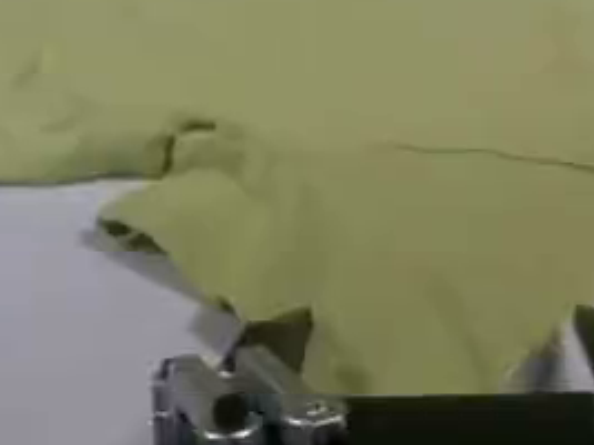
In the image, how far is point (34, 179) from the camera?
29.8 cm

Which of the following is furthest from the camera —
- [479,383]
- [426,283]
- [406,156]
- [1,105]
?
[1,105]

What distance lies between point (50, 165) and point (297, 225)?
10.1 centimetres

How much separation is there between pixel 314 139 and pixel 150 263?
0.092 meters

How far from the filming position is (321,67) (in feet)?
1.209

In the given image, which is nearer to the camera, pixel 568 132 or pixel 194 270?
pixel 194 270

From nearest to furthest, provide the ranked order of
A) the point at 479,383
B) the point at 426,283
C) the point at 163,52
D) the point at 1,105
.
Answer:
1. the point at 479,383
2. the point at 426,283
3. the point at 1,105
4. the point at 163,52

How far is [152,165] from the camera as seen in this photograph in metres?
0.305

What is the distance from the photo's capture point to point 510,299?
23.9 cm

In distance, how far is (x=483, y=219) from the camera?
271 millimetres

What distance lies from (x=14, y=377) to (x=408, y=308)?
115 millimetres

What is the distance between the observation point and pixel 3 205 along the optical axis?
0.941 ft

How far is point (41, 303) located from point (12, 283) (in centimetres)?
1.5

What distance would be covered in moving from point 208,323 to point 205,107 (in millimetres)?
127

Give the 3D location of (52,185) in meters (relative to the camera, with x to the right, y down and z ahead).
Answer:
(-0.090, -0.014, 0.298)

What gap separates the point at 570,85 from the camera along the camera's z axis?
1.160ft

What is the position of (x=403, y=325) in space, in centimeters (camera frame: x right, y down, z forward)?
(3.4, 3.3, 23.3)

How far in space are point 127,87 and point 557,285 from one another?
214 millimetres

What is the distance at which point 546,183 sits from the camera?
0.290m

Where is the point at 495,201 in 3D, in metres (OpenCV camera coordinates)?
(0.077, -0.008, 0.280)

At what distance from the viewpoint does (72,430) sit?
0.691 feet

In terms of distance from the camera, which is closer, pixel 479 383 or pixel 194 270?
pixel 479 383

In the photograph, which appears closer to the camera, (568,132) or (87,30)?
(568,132)
